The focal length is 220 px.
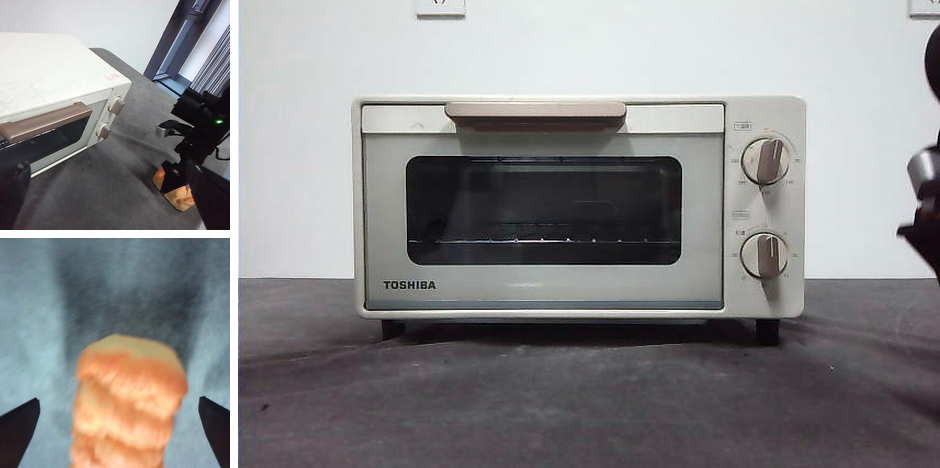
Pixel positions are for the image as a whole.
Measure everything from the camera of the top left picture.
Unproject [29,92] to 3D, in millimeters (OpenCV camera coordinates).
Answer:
(-116, -31, 291)

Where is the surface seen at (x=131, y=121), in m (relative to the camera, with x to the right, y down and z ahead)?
(0.055, 0.023, 0.723)

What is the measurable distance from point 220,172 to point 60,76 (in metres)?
0.584

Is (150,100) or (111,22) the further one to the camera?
(111,22)

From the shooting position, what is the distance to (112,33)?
116.1 centimetres

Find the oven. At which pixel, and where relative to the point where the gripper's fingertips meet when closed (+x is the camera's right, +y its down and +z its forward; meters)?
(29,86), offset (-0.117, -0.070, 0.178)

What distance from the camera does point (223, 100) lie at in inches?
15.11

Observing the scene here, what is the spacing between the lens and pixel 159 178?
1.698 feet

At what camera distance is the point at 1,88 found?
27.6cm

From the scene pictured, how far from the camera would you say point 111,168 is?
1.730 ft

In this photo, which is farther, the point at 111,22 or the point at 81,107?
the point at 111,22

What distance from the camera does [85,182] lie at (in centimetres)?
46.7

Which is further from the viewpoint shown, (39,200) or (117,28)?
(117,28)

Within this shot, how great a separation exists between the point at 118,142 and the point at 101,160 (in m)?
0.097

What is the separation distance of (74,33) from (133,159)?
64.6 centimetres

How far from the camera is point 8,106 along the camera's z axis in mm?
256

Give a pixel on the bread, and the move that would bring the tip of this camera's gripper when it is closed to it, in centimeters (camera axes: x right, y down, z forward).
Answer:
(184, 197), offset (15.6, 15.3, 36.4)

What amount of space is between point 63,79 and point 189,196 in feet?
1.217

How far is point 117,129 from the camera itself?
2.170 feet
